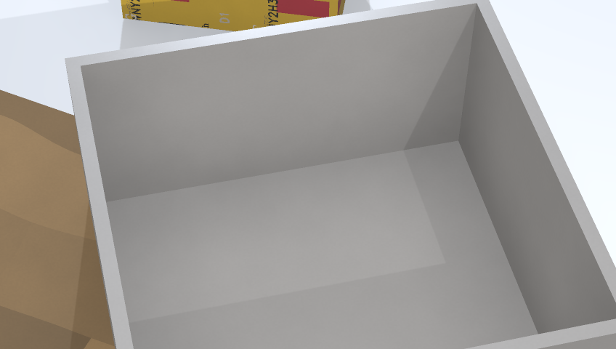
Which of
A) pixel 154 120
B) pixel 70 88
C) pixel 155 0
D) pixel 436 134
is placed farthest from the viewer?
pixel 155 0

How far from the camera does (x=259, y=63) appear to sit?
47.8 cm

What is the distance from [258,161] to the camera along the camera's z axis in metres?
0.515

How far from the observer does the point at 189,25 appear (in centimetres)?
57.6

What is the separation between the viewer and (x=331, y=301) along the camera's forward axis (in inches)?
19.06

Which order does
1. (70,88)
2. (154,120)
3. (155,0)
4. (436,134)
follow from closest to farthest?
(70,88), (154,120), (436,134), (155,0)

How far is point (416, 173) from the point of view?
522 mm

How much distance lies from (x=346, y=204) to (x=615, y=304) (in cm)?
13.7

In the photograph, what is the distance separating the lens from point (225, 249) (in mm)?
499

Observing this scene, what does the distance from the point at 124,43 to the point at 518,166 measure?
18.4 cm

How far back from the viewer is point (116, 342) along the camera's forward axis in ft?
1.276

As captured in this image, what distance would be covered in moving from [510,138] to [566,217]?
5.0 centimetres

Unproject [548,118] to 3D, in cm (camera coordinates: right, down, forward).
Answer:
(9.3, -2.1, 54.5)

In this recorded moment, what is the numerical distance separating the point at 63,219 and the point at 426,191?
13.2 cm

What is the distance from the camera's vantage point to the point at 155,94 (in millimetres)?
477

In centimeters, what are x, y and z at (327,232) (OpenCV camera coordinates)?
(0.7, 2.1, 50.4)

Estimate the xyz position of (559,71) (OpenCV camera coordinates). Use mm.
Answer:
(100, -41, 562)

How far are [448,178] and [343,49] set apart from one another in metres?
0.071

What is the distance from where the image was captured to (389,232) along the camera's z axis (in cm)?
50.4

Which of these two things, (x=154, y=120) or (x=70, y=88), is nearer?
(x=70, y=88)

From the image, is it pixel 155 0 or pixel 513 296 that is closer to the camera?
pixel 513 296

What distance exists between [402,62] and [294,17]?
0.271 feet
